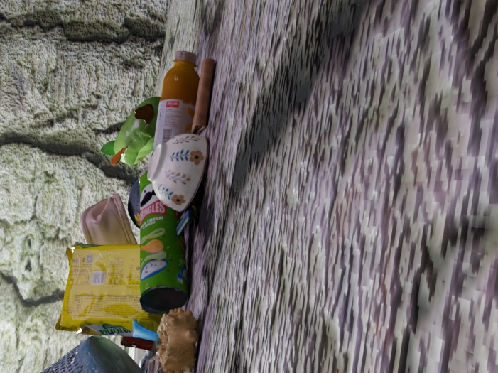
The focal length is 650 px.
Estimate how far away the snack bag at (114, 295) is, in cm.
106.9
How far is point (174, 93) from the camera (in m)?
1.065
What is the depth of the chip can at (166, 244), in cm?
97.0
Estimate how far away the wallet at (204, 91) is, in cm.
100.0
